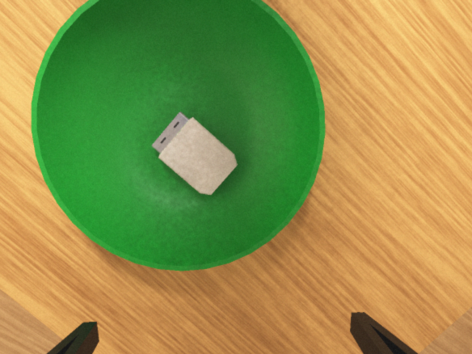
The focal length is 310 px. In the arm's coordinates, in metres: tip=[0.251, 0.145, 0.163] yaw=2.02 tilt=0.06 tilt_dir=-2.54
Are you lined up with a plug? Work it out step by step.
Plug: pixel (195, 153)
Where the gripper would land: (225, 256)
Offset right in the picture ≈ -0.017 m
Offset up in the picture ≈ 0.058 m
Picture right, in the arm's axes = (cos(yaw), sin(yaw)) = (cos(2.02), sin(2.02)) = (-0.434, 0.901)
Picture up, in the arm's axes = (-sin(yaw), cos(yaw)) = (-0.901, -0.434)
Move = offset right × picture right + offset up × picture up = -0.017 × (-0.434, 0.901) + 0.058 × (-0.901, -0.434) = (-0.045, -0.040) m
Target = tip + move = (0.251, 0.145) + (-0.045, -0.040) = (0.206, 0.105) m
Distance to move = √((-0.045)² + (-0.040)²) = 0.060 m
Lined up (within 0.02 m)? 0.060 ≥ 0.02, so no
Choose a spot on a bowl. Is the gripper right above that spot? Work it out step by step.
Bowl: pixel (137, 94)
Where the gripper would land: (225, 256)
Offset right in the picture ≈ -0.053 m
Offset up in the picture ≈ 0.097 m
Picture right, in the arm's axes = (cos(yaw), sin(yaw)) = (cos(2.02), sin(2.02)) = (-0.434, 0.901)
Picture up, in the arm's axes = (-sin(yaw), cos(yaw)) = (-0.901, -0.434)
Move = offset right × picture right + offset up × picture up = -0.053 × (-0.434, 0.901) + 0.097 × (-0.901, -0.434) = (-0.064, -0.090) m
Target = tip + move = (0.251, 0.145) + (-0.064, -0.090) = (0.187, 0.055) m
Distance to move = √((-0.064)² + (-0.090)²) = 0.110 m
Lined up (within 0.02 m)? 0.110 ≥ 0.02, so no
